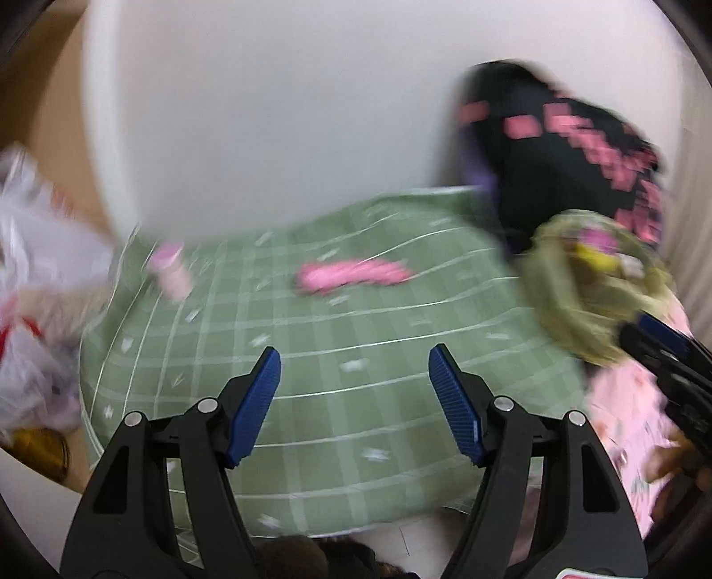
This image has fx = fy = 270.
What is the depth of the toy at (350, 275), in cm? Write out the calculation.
True size ≈ 15.9 cm
Endpoints: (295, 279), (411, 271)
Size in the image = √((411 − 295)² + (279 − 271)²) = 116 px
Distance from the camera = focal length × true size ÷ size in the image = 270 × 15.9 ÷ 116 = 37.0 cm
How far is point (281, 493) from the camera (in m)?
0.17
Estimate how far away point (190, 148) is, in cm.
31.0
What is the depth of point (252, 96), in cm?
29.1
